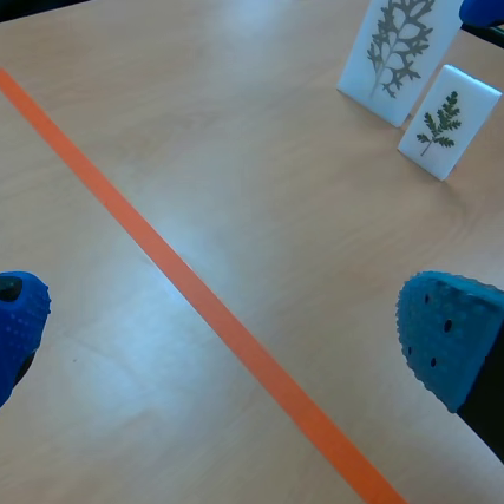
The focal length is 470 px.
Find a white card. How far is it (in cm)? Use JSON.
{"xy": [459, 102], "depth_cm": 38.2}
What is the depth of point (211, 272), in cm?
35.2
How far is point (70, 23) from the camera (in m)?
0.539
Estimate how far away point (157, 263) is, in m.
0.353
